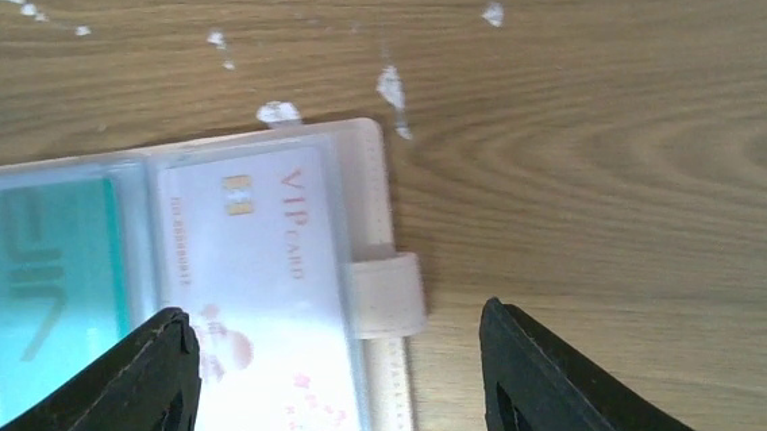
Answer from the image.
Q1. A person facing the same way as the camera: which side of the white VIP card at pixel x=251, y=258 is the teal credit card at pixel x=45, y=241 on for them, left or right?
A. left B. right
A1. A

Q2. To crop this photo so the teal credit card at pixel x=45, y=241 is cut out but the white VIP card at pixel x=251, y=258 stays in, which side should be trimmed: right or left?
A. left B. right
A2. A

